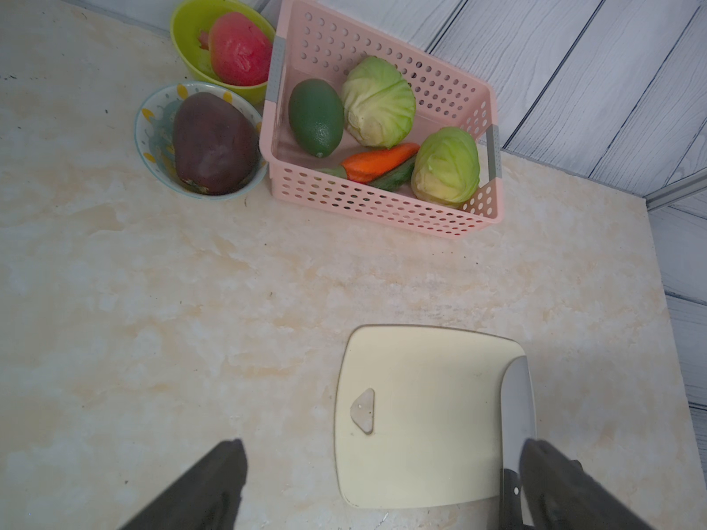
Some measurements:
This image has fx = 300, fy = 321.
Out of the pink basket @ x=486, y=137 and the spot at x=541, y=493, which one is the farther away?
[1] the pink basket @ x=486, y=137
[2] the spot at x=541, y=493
1

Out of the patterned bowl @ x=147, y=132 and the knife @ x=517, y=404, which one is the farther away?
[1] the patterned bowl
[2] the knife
2

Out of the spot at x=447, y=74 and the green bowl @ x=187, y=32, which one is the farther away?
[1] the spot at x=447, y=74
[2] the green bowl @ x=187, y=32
1

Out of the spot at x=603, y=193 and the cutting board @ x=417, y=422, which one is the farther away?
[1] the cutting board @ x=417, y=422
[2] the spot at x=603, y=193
2

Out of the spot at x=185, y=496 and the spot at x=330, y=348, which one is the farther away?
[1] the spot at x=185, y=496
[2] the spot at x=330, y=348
2

